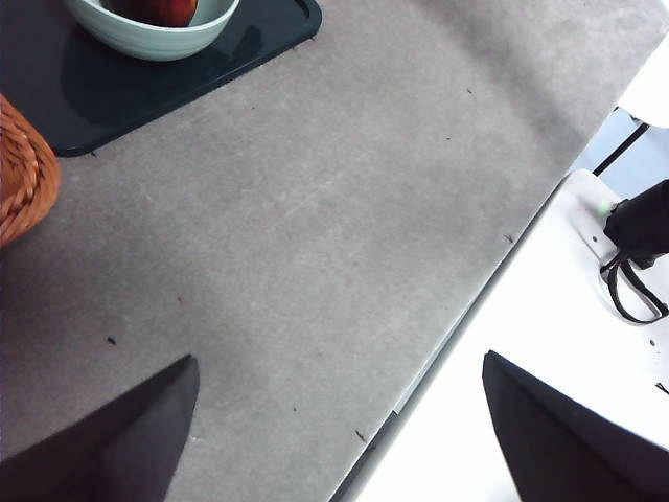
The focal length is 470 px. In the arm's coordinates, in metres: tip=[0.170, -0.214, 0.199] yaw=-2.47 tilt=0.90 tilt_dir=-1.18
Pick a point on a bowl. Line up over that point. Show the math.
Bowl: at (158, 42)
Where the gripper would land: (241, 446)
Gap right in the picture ≈ -0.081 m
Gap up in the picture ≈ 0.218 m
Picture right, in the arm's axes = (cos(yaw), sin(yaw)) = (cos(-2.47), sin(-2.47)) = (-0.783, -0.622)
Picture up, in the arm's axes = (-sin(yaw), cos(yaw)) = (0.622, -0.783)
Move = gap right * picture right + gap up * picture up = -0.081 * (-0.783, -0.622) + 0.218 * (0.622, -0.783) = (0.199, -0.120) m
New position = tip + move = (0.170, -0.214) + (0.199, -0.120) = (0.369, -0.334) m
Distance to move = sqrt(0.199^2 + (-0.120)^2) = 0.232 m
Lined up before moving (within 0.02 m)? 0.232 >= 0.02, so no
